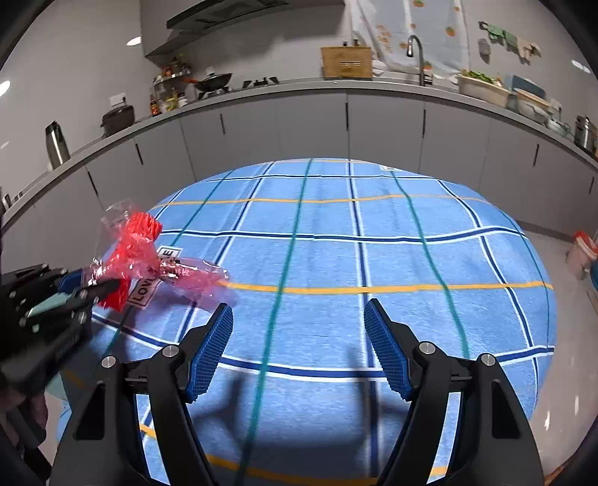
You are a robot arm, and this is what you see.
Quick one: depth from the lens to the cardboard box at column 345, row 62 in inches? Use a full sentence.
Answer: In this image, the depth of the cardboard box at column 345, row 62 is roughly 48.0 in.
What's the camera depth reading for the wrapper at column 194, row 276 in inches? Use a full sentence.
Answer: The depth of the wrapper at column 194, row 276 is 7.2 in.
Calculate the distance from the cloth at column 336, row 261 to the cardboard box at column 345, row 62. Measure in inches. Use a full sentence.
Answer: A straight line from the cloth at column 336, row 261 to the cardboard box at column 345, row 62 would be 65.5 in long.
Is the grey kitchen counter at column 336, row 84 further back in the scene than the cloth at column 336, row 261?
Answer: yes
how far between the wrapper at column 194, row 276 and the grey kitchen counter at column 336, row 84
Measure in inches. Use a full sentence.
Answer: The distance from the wrapper at column 194, row 276 to the grey kitchen counter at column 336, row 84 is 49.0 in.
